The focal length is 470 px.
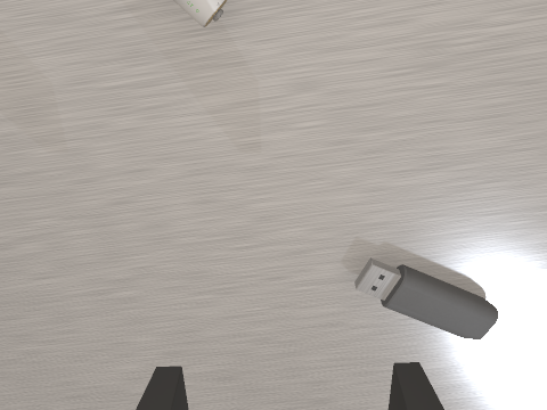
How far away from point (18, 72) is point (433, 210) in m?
0.140

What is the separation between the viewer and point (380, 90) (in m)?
0.142

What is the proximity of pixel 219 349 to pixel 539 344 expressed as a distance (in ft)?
0.423

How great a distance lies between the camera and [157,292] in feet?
0.588

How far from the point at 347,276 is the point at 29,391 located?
0.486ft

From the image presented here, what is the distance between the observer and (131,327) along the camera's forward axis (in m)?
0.188

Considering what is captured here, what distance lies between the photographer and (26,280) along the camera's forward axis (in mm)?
179

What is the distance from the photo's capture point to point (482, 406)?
202 mm

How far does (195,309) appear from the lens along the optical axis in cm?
18.3

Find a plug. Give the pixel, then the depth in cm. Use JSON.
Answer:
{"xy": [427, 300], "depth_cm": 16.5}

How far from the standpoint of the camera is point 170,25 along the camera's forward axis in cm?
13.6

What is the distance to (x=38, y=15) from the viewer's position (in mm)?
136

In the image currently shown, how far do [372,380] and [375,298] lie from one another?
0.043 meters

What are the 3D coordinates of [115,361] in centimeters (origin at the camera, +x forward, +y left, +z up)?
(19.6, 6.6, -6.5)

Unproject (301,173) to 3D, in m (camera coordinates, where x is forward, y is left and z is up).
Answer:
(0.156, -0.009, 0.010)
